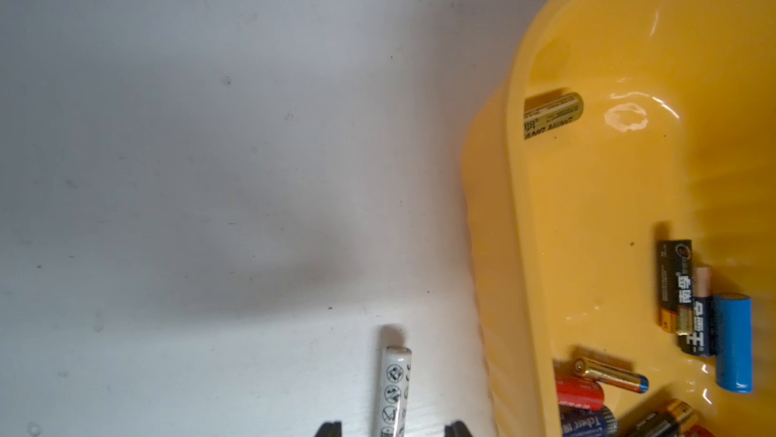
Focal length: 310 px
Measured end to end, the blue battery at <730, 304> is approximately 2.0 inches.
The black-and-gold battery at <593, 370> is at a depth of 6.5 inches.
